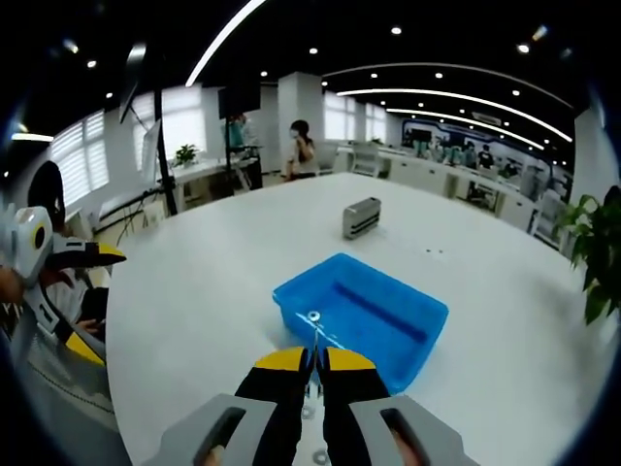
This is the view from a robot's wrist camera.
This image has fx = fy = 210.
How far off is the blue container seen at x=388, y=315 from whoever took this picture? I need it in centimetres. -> Its depth is about 24.5 centimetres.
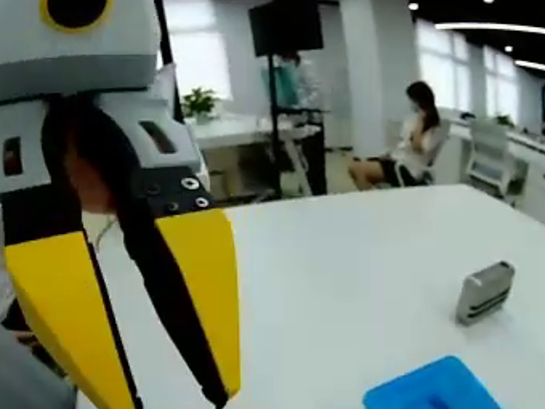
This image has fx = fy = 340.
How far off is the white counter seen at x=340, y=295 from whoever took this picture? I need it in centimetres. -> Its depth is about 47.3 centimetres.
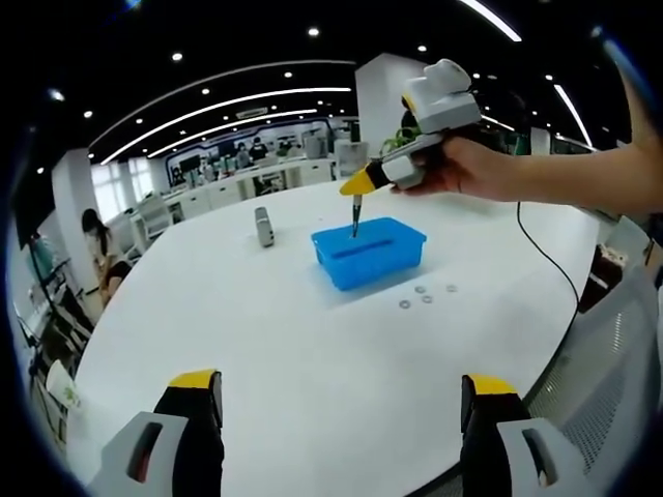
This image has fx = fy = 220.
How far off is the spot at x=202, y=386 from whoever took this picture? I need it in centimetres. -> Its depth is about 6.9 centimetres.
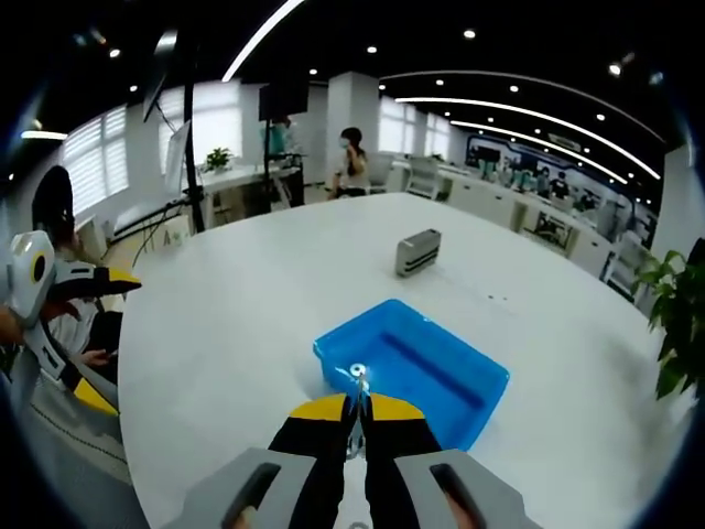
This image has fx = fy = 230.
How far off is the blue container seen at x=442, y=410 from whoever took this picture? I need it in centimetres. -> Its depth is about 20.5 centimetres.
